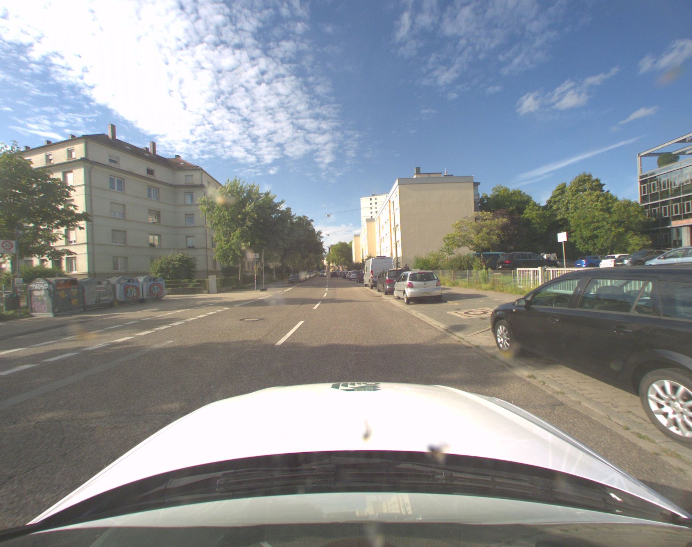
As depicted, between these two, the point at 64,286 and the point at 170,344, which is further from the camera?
the point at 64,286

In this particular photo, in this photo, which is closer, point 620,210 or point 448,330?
point 448,330

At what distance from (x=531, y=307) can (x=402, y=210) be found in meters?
45.5

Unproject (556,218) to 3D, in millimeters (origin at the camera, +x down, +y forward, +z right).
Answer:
(-9066, 48934, 35373)

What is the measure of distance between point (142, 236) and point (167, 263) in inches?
525

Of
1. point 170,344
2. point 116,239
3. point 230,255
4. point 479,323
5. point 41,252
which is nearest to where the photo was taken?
point 170,344

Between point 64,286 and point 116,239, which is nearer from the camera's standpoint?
point 64,286

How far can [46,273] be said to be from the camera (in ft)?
90.3

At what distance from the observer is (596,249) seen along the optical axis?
41732 millimetres

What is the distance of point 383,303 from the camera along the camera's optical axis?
14.0m

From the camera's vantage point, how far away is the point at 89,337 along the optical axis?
7.83 metres

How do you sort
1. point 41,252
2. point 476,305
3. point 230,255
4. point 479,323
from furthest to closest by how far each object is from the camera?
1. point 230,255
2. point 41,252
3. point 476,305
4. point 479,323

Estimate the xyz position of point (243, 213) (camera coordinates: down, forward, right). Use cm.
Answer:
(-556, 2812, -966)

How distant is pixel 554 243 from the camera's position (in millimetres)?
51644

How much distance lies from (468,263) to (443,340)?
767 inches

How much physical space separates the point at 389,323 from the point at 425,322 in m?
1.03

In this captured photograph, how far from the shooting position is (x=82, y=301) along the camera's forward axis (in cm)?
1525

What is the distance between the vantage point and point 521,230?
45.8 m

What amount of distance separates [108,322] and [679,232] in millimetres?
62419

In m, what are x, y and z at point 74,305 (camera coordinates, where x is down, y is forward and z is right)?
(1.56, 14.91, -13.32)

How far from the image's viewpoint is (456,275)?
24530mm

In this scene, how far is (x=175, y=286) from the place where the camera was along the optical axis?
77.3ft

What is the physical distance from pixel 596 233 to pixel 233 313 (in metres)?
49.5
